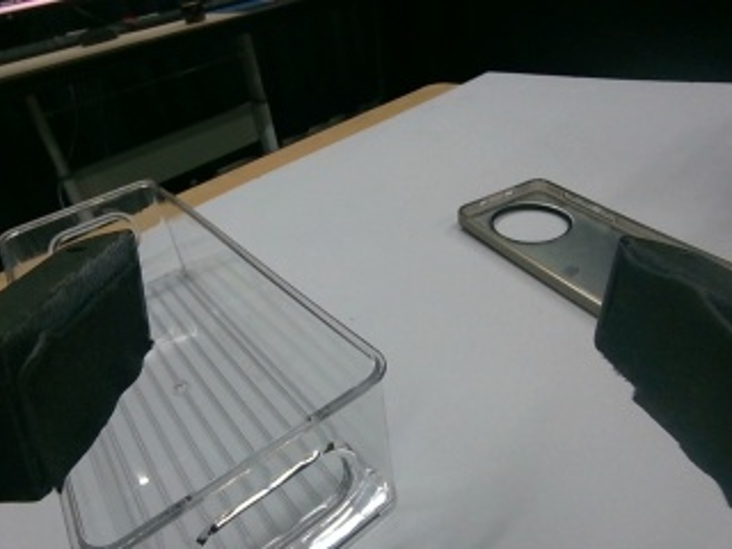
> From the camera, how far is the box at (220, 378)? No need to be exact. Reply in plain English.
26 cm.
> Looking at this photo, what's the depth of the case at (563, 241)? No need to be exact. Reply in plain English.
The depth is 34 cm.
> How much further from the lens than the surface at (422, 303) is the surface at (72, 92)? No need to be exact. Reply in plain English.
126 cm more distance.
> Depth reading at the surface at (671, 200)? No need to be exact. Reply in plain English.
Looks like 37 cm.
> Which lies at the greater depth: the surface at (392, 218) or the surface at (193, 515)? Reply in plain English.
The surface at (392, 218), it's more distant.
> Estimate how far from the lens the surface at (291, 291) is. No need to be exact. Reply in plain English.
Depth: 20 cm.
